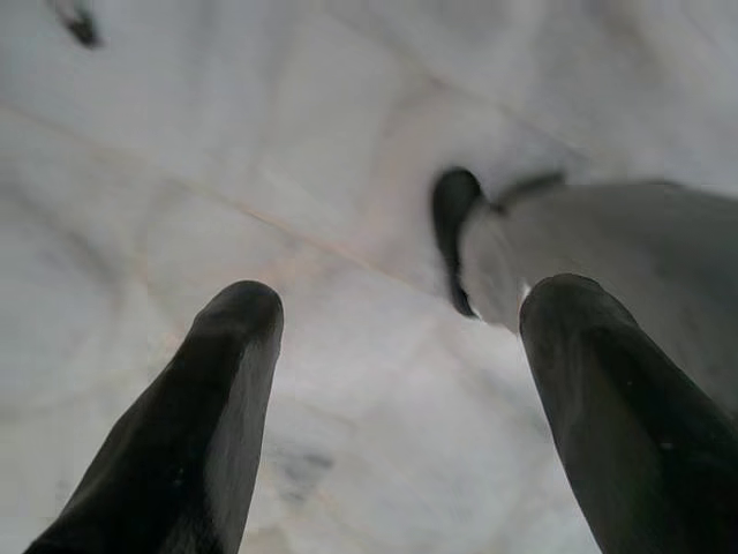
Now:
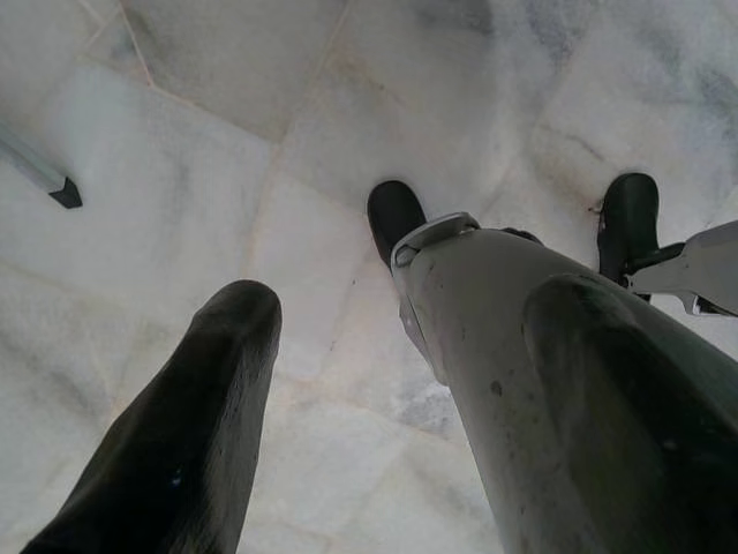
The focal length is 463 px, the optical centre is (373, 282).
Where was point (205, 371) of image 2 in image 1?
on the gripper
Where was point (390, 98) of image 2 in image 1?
out of view
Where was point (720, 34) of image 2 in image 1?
out of view
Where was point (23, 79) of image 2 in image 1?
out of view
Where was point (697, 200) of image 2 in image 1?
out of view
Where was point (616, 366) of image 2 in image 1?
on the gripper
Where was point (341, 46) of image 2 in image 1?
out of view
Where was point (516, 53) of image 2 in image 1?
out of view
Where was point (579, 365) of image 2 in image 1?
on the gripper
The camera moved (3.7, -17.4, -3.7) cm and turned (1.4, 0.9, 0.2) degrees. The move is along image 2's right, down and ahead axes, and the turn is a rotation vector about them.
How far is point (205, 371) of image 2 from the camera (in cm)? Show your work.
In image 1: it moves with the camera, so can't triangulate
Depth by eye ≈ 6.6 cm
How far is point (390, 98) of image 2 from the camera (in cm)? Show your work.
In image 1: out of view, so can't triangulate
Depth by eye ≈ 53.9 cm
